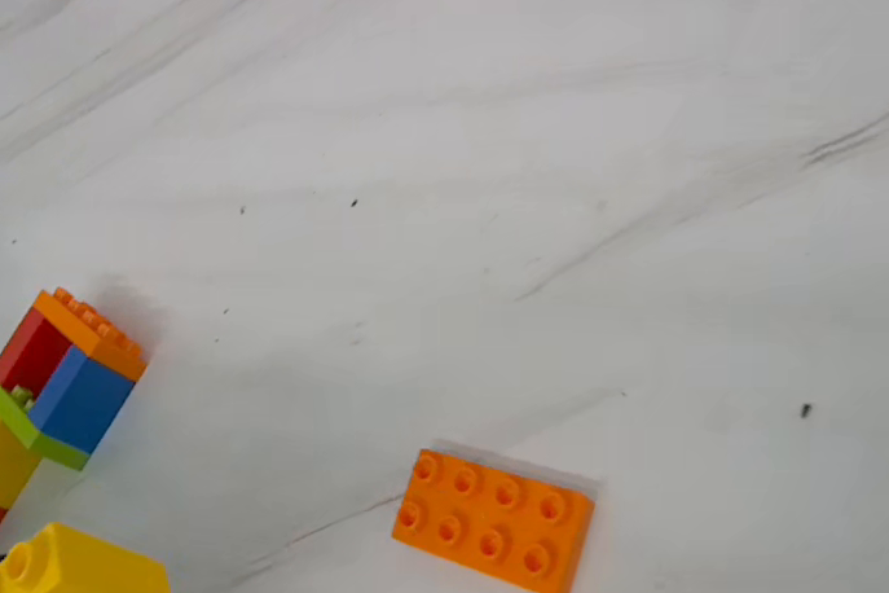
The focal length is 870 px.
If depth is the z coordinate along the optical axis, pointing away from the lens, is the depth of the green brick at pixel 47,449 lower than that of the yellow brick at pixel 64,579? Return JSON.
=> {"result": "no"}
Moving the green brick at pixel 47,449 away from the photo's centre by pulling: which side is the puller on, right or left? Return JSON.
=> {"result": "left"}
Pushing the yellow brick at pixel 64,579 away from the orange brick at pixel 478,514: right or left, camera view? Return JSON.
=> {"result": "left"}
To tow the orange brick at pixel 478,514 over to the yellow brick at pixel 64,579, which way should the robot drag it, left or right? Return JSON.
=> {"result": "left"}
